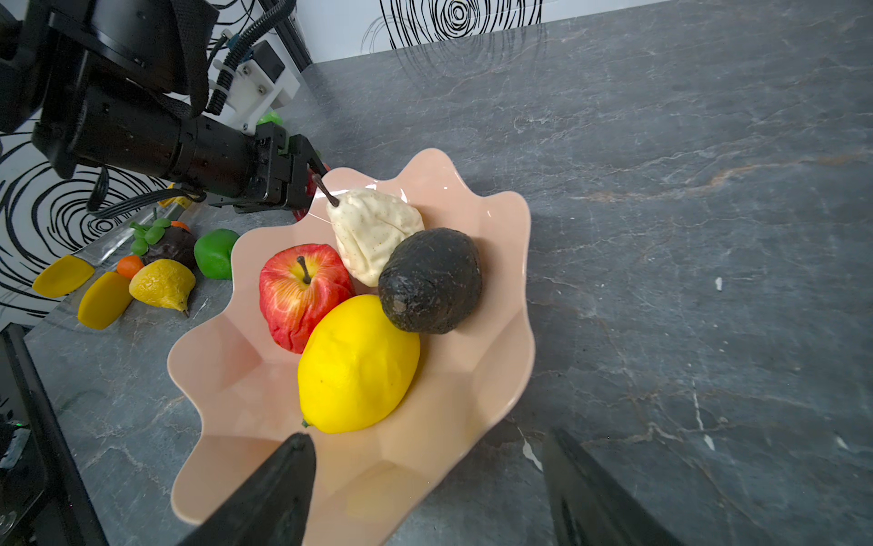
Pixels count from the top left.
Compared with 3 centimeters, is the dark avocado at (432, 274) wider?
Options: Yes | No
Yes
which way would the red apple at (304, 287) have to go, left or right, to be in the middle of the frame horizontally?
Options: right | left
right
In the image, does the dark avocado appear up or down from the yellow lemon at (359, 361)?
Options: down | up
up
